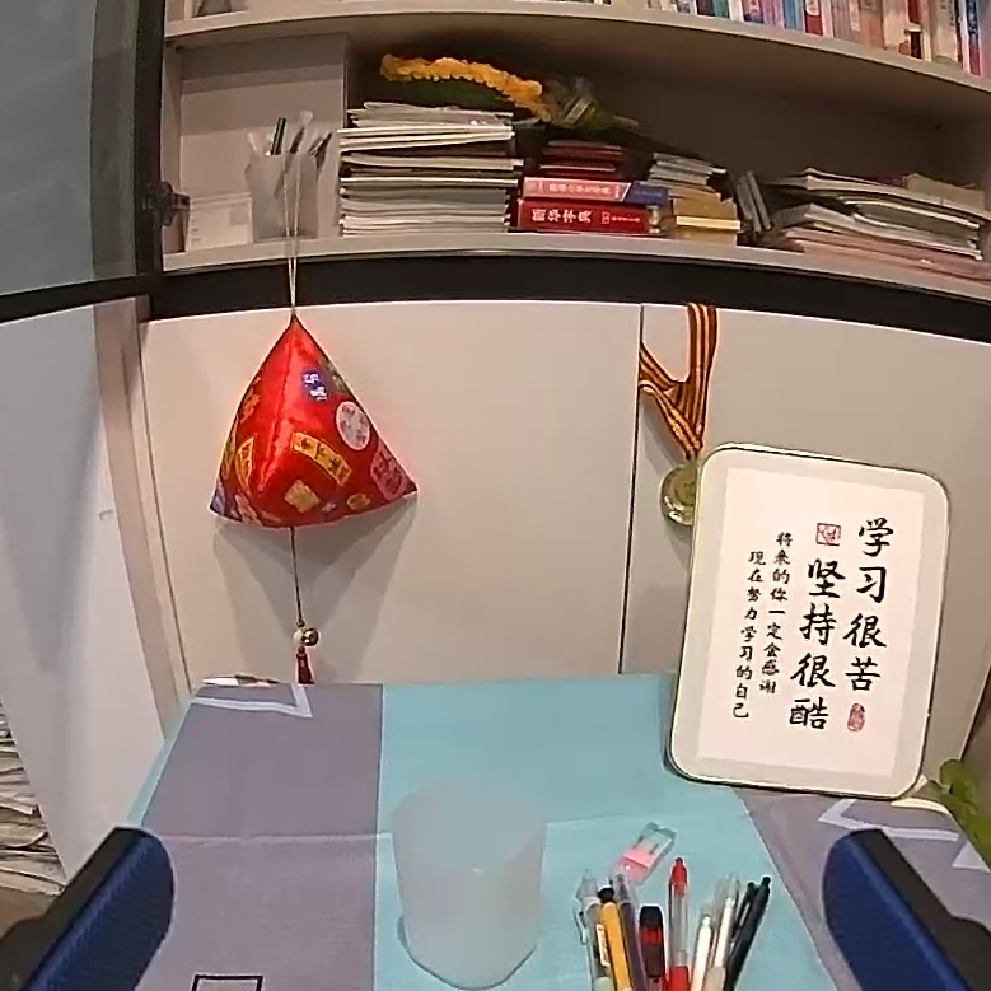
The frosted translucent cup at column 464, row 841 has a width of 7 cm.
